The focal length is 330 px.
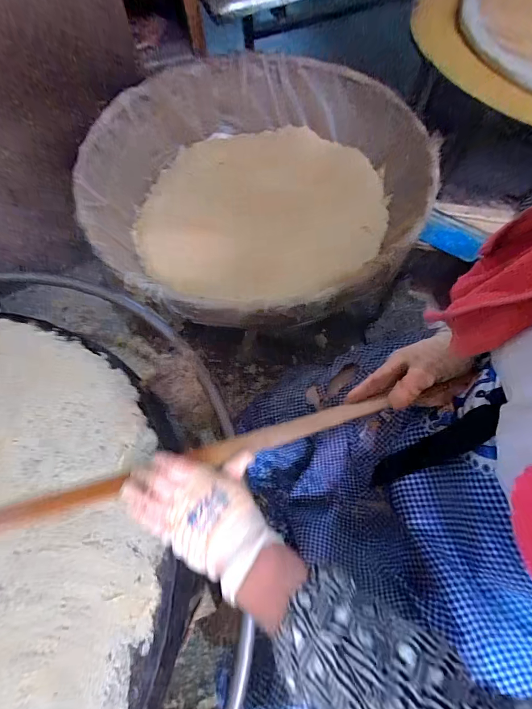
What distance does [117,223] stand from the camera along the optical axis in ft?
2.484

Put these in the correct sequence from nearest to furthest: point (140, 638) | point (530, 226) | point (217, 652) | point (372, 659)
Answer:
point (372, 659)
point (530, 226)
point (140, 638)
point (217, 652)

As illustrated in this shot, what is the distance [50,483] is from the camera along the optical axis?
15.14 inches

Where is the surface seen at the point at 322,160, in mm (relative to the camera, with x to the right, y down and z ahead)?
(141, -484, 827)

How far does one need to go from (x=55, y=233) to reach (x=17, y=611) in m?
1.013

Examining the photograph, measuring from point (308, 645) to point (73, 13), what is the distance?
3.819 ft

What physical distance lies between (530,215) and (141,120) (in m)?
0.897

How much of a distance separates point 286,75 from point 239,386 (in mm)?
826

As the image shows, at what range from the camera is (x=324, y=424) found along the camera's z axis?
38.6 centimetres

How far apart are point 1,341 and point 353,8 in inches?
56.16

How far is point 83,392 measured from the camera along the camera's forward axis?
0.431 meters

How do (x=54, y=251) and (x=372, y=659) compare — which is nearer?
(x=372, y=659)

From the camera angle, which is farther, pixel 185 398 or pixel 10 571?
pixel 185 398

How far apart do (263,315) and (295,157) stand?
0.717 m

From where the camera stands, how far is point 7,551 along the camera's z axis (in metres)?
0.359

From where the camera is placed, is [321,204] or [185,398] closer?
[321,204]

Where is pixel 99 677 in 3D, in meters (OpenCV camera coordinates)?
(-0.159, 0.307, 0.316)

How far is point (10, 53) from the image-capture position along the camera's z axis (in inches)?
26.69

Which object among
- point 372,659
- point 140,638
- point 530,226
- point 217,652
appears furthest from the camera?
point 217,652

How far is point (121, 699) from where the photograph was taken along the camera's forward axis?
308 millimetres

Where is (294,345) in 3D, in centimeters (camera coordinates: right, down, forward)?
(8.5, -2.7, 100.7)

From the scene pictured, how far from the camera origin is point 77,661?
322 millimetres

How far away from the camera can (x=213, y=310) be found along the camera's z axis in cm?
58.2
